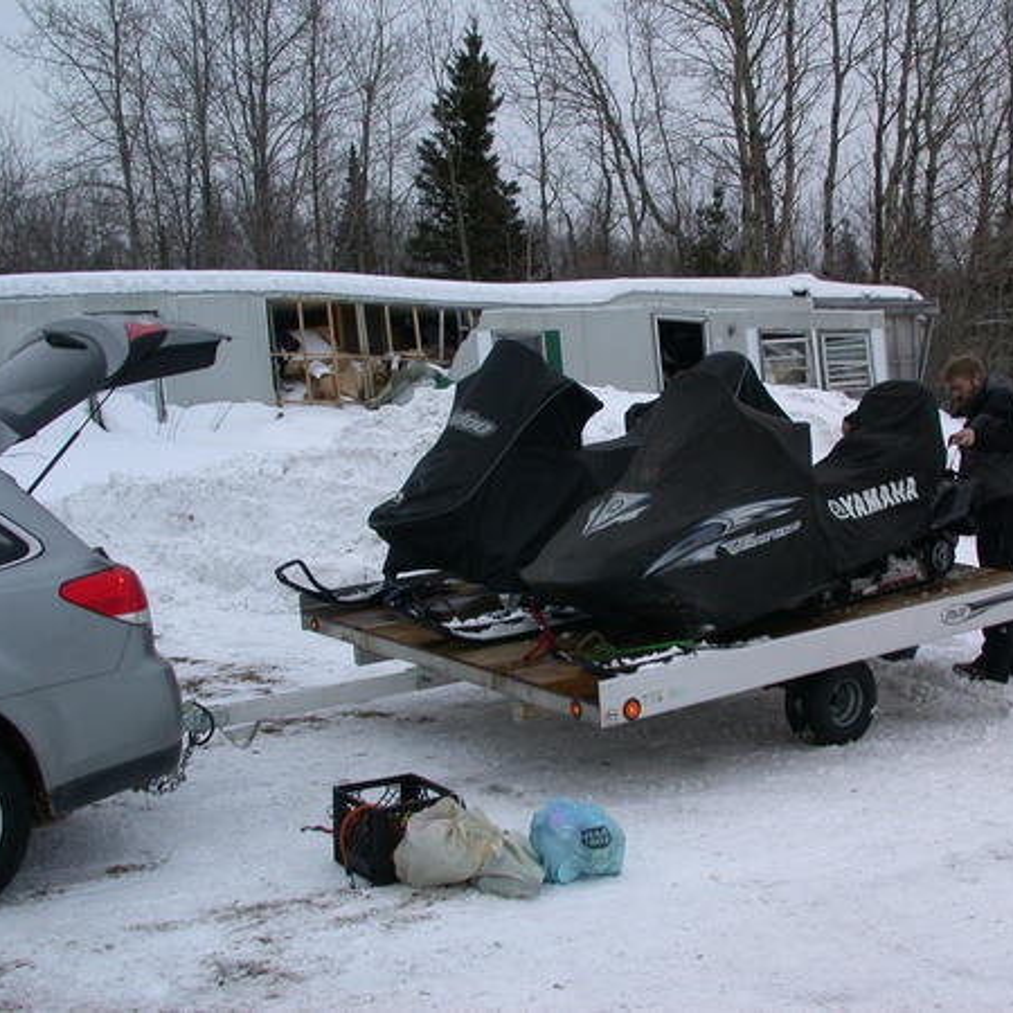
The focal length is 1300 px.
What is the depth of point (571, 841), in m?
4.695
